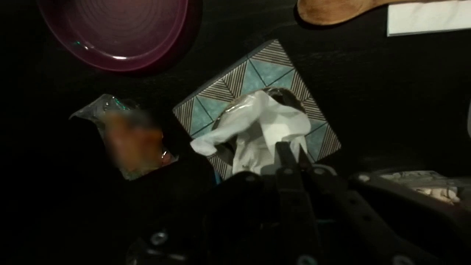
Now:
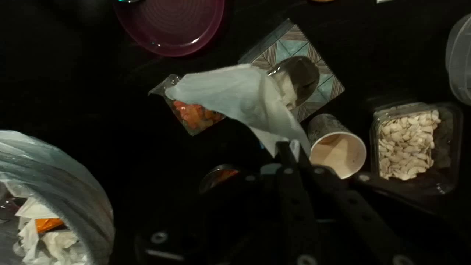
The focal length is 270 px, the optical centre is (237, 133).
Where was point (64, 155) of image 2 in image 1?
out of view
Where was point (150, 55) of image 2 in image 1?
[83, 65]
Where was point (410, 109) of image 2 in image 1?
[420, 180]
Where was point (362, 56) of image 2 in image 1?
[363, 102]
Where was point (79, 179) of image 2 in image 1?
out of view
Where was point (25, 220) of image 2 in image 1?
out of view
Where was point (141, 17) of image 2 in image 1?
[74, 13]
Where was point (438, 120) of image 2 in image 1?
[456, 199]
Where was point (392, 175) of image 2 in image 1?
hidden
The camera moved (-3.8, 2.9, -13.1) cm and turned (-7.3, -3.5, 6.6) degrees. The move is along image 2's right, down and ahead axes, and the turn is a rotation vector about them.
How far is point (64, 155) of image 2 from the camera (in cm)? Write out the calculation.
Match in image 1: out of view, so can't triangulate
Estimated depth ~ 36.7 cm
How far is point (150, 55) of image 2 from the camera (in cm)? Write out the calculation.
Match in image 1: (83, 65)
Lens distortion: small
With the camera's turn undone = (83, 65) rotated by (7.3, 3.5, -6.6) degrees = (90, 48)
Disparity in x = 90 - 150 = -60 px
Pixels from centre = 90 - 237 = -147 px
Depth = (focal length * move right - pixels from centre * move ahead) / disparity = (270 * (-3.8) - (-147) * (-13.1)) / (-60) = (-1026 - 1925.7) / (-60) = -2951.7 / (-60) = 49.2 cm
